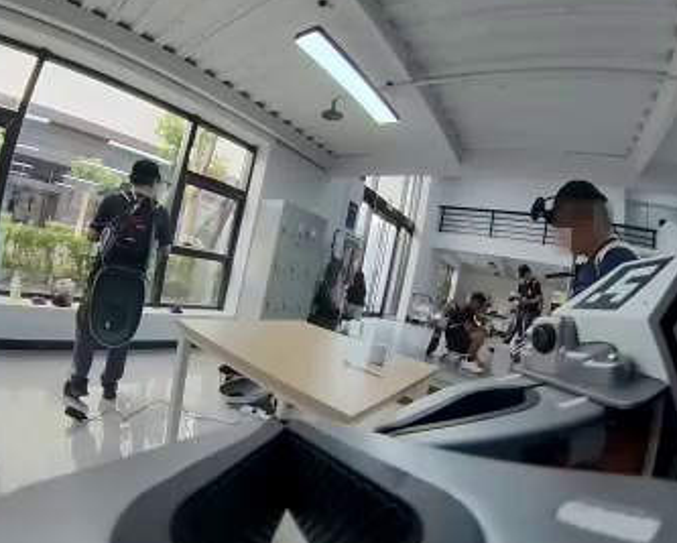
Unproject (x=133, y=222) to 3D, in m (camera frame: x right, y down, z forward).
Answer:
(-1.150, -0.286, 1.479)

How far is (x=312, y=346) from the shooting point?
4.808 ft

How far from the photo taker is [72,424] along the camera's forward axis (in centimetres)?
114.7

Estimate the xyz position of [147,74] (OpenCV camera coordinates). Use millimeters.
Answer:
(-1630, -1806, 2124)

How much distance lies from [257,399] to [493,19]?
9.851 ft

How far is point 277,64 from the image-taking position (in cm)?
236.1

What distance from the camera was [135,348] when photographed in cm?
242.3

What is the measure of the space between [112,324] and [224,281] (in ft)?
7.05

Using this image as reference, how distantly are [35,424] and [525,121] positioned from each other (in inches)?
166.22

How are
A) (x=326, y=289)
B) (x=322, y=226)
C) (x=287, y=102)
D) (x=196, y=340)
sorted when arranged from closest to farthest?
(x=196, y=340) < (x=287, y=102) < (x=322, y=226) < (x=326, y=289)

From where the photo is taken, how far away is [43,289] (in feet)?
6.27

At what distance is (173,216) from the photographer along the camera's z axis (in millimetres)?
2869

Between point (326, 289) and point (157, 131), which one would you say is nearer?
point (157, 131)

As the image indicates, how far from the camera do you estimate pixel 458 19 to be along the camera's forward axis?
161.6 centimetres

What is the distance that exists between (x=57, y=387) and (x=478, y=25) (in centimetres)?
355.0

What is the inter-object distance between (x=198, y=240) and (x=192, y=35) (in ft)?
6.91

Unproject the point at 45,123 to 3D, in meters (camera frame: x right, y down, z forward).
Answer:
(-2.379, -1.293, 1.702)

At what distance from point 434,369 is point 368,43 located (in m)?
2.20

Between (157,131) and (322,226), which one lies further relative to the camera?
(322,226)

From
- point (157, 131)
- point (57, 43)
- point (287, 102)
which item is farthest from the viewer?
point (287, 102)

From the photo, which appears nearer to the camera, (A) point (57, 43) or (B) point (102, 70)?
(A) point (57, 43)

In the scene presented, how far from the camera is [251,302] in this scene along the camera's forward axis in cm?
334.3

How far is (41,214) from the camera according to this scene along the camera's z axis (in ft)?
5.99
